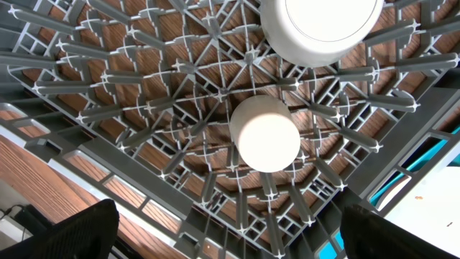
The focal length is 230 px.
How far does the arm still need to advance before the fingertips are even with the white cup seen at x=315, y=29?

16.3 centimetres forward.

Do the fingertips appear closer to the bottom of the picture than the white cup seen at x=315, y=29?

Yes.

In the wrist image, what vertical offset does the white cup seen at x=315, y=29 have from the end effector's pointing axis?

6.2 centimetres up.

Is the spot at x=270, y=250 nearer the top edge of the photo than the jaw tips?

No.

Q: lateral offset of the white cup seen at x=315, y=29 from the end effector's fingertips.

7.8 centimetres right.

